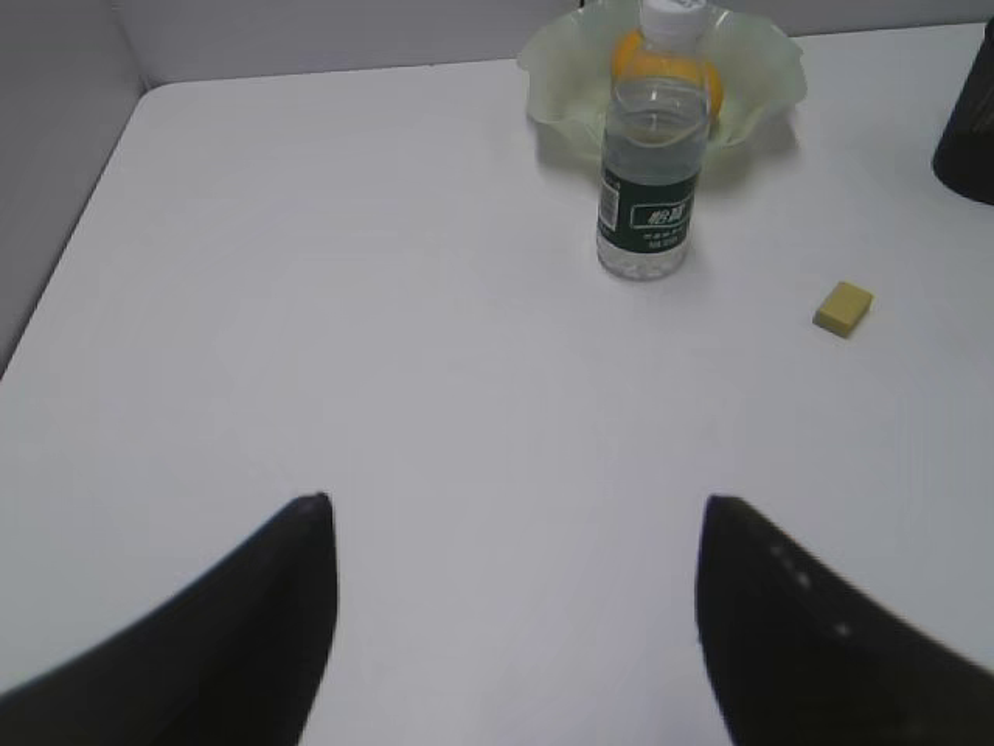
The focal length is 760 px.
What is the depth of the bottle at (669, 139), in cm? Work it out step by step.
Actual size ~ 5.8 cm
Opposite edges: (604, 132), (706, 144)
Size in pixels = sqrt((706 - 604)**2 + (144 - 132)**2) = 103 px
Depth = focal length * actual size / size in pixels = 760 * 5.8 / 103 = 42.8 cm
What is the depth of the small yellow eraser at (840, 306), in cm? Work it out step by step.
Actual size ~ 2.3 cm
Opposite edges: (826, 297), (859, 320)
Size in pixels = sqrt((859 - 826)**2 + (320 - 297)**2) = 40 px
Depth = focal length * actual size / size in pixels = 760 * 2.3 / 40 = 43.7 cm
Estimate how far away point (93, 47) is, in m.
0.602
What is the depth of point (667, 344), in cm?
45.8
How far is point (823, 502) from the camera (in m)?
0.384
